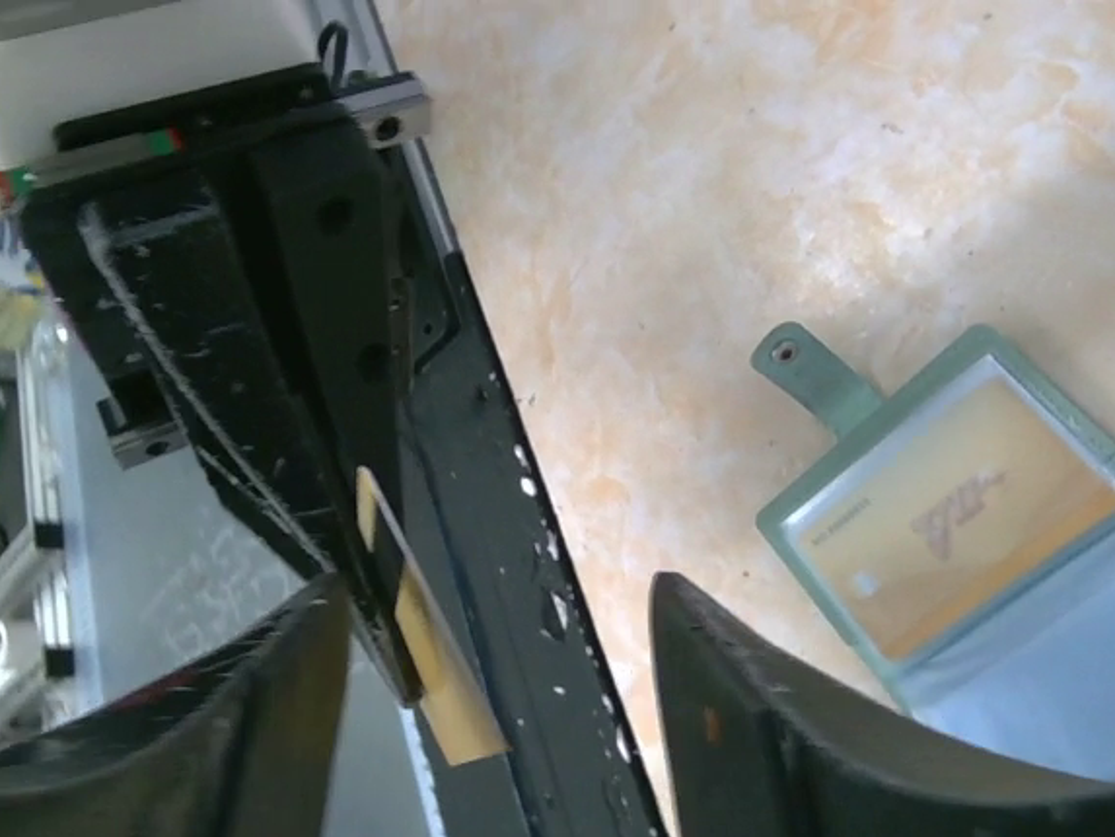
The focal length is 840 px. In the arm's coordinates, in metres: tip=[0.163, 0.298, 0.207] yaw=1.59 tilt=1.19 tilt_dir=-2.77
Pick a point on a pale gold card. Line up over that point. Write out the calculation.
Pale gold card: at (973, 495)
Where the gripper would land: (858, 613)
Offset right in the picture ≈ 0.040 m
Offset up in the picture ≈ 0.036 m
Picture right, in the arm's axes = (cos(yaw), sin(yaw)) = (cos(1.59), sin(1.59)) = (-0.019, 1.000)
Picture up, in the arm's axes = (-sin(yaw), cos(yaw)) = (-1.000, -0.019)
Move = offset right × picture right + offset up × picture up = 0.040 × (-0.019, 1.000) + 0.036 × (-1.000, -0.019) = (-0.037, 0.039) m
New position = tip + move = (0.163, 0.298) + (-0.037, 0.039) = (0.126, 0.337) m
Distance to move = √((-0.037)² + 0.039²) = 0.054 m
Lined up already (within 0.02 m)? 0.054 ≥ 0.02, so no
